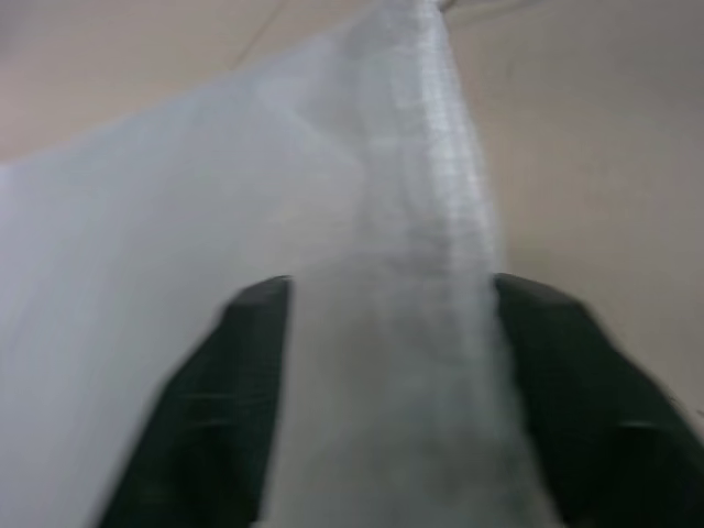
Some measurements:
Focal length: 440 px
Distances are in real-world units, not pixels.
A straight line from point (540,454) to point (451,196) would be 6.6 cm long.
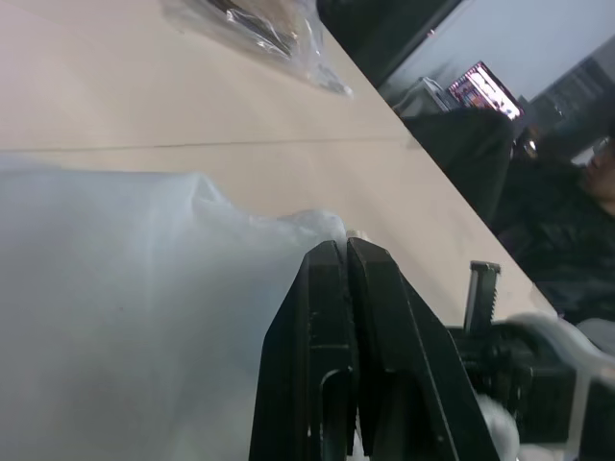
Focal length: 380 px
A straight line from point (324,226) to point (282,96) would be 34.3 cm long.
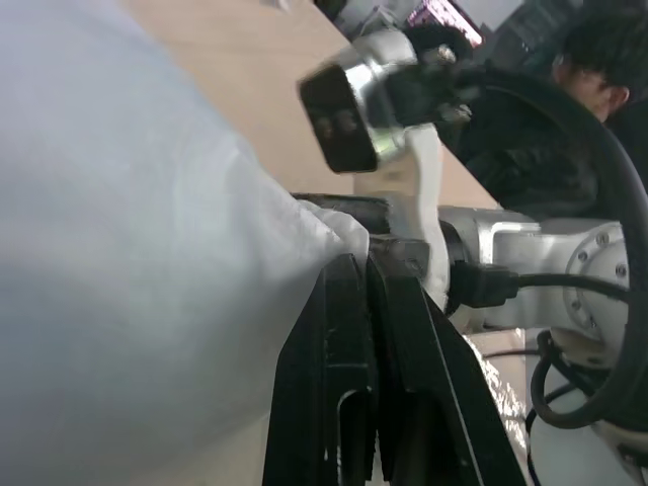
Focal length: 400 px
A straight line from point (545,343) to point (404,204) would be 13.3 cm long.
